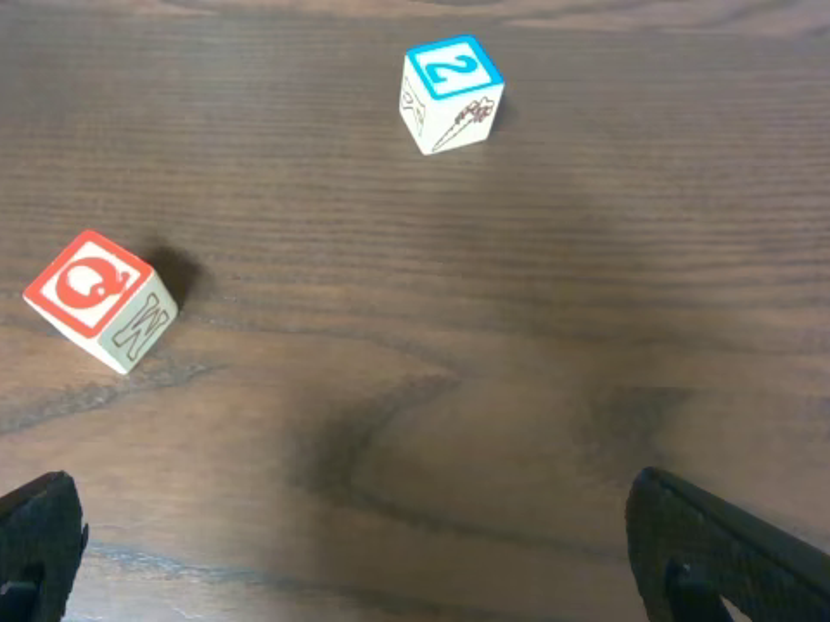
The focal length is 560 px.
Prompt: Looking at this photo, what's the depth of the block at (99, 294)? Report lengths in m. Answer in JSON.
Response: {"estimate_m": 0.171}

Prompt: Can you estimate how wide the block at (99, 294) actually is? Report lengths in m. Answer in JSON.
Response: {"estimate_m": 0.040}

